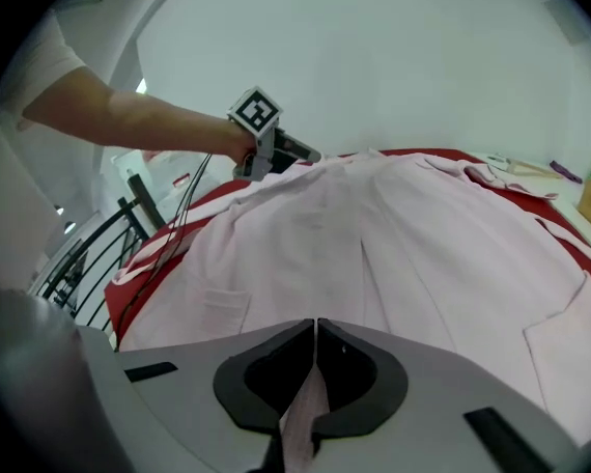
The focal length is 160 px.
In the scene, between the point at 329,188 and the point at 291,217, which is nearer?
the point at 291,217

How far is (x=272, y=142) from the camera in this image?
255 millimetres

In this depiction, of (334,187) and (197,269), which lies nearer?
(197,269)

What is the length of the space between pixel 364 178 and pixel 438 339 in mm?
288

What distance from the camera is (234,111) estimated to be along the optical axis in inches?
8.35

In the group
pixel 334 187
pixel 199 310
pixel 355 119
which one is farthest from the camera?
pixel 355 119

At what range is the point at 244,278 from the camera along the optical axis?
161 mm

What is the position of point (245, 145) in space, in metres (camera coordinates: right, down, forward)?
(-0.093, -0.163, 0.260)

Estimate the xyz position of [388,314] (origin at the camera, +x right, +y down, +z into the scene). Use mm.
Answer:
(64, 55, 91)

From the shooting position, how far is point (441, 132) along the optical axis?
385 mm

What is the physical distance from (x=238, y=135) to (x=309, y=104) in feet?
1.543

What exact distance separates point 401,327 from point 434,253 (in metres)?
0.081

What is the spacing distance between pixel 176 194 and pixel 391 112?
98.8cm

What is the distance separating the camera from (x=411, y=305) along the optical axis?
0.088 meters

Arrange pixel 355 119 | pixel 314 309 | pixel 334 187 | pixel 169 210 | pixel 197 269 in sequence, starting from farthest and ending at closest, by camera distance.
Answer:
pixel 169 210
pixel 355 119
pixel 334 187
pixel 197 269
pixel 314 309

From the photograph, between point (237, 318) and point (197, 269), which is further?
point (197, 269)

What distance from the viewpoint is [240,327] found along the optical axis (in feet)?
0.407

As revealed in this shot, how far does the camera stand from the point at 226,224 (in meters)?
0.254

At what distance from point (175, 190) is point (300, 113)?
2.344ft

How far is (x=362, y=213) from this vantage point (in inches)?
7.59

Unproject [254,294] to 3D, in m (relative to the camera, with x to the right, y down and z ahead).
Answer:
(-0.040, 0.054, 0.142)

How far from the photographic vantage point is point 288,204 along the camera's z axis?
10.38 inches

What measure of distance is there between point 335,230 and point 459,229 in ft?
0.475
